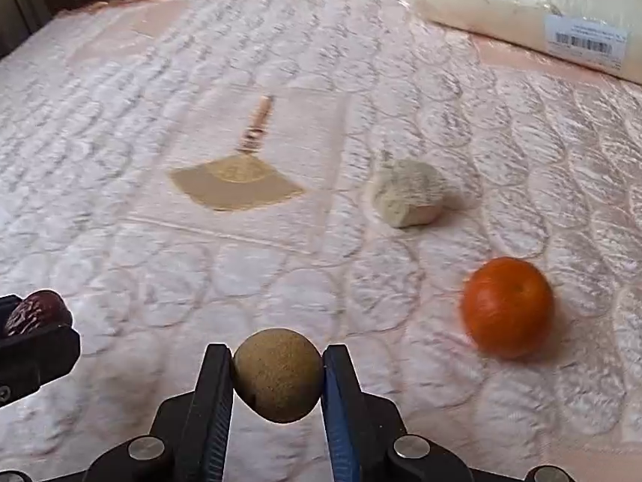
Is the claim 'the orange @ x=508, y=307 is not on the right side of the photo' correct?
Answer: no
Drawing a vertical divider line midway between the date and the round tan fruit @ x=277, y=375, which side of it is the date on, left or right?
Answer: left
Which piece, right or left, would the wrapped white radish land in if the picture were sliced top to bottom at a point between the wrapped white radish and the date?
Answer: right
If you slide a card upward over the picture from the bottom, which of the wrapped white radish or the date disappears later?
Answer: the wrapped white radish
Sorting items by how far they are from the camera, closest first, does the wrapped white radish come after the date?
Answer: yes
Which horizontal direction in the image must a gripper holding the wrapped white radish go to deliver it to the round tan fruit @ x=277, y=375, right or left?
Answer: left
